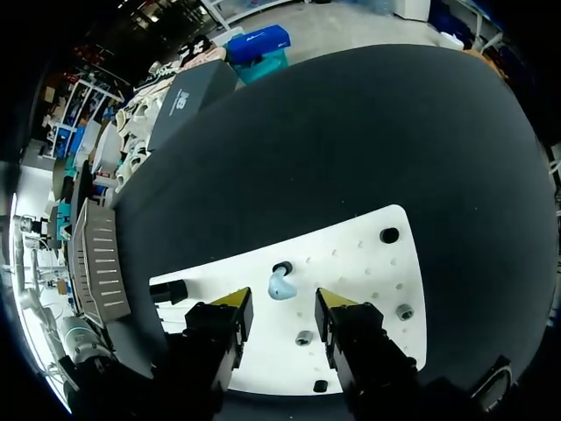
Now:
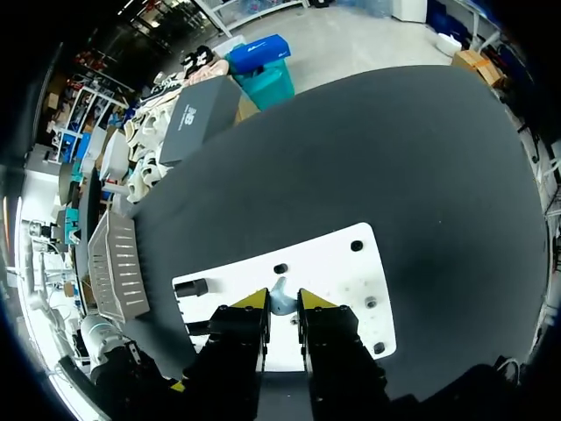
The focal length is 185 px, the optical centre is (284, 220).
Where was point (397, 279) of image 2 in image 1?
[433, 279]
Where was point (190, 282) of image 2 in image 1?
[165, 285]
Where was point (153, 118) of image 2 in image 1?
[145, 106]
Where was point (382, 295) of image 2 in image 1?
[418, 300]
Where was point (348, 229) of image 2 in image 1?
[377, 213]
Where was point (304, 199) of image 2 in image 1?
[316, 174]
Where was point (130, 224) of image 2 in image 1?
[110, 215]
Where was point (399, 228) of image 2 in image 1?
[435, 214]
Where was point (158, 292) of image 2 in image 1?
[138, 293]
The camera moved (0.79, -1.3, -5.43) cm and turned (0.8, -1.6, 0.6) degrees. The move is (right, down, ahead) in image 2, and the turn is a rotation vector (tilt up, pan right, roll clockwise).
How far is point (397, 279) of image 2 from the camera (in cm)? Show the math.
In image 1: (433, 279)
Lens distortion: too large to triangulate
Depth ≈ 15.9 cm
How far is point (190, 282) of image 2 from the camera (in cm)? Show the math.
In image 1: (165, 285)
Lens distortion: too large to triangulate
Depth ≈ 21.3 cm
